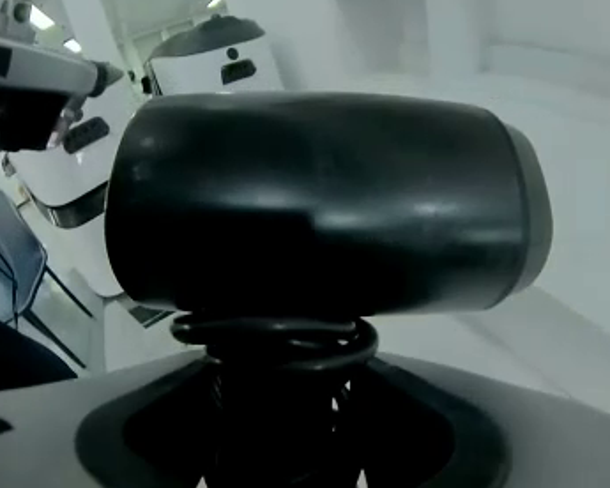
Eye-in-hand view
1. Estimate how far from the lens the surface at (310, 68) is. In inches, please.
Roughly 40.4 in.
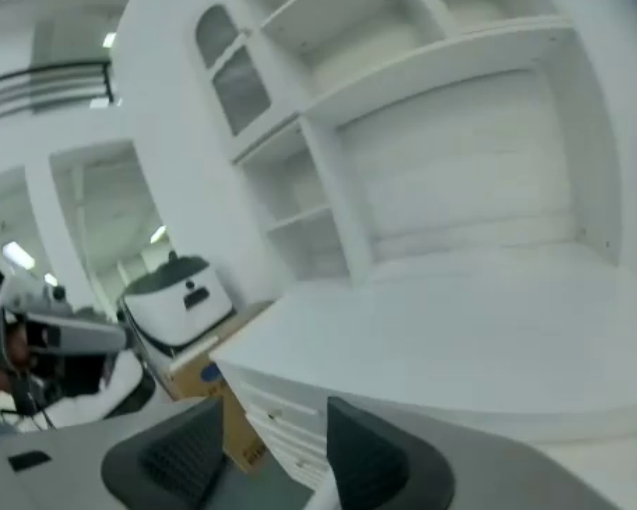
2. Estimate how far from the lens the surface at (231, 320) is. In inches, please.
Roughly 37.5 in.
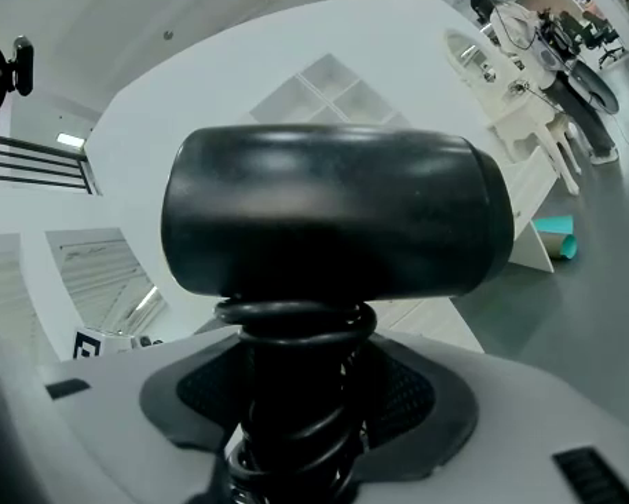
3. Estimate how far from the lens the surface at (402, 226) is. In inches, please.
Roughly 2.7 in.
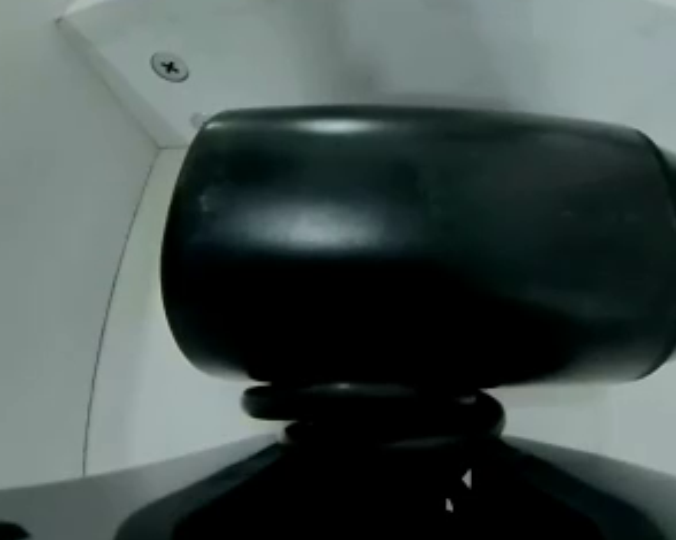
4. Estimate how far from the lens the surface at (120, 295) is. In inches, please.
Roughly 5.9 in.
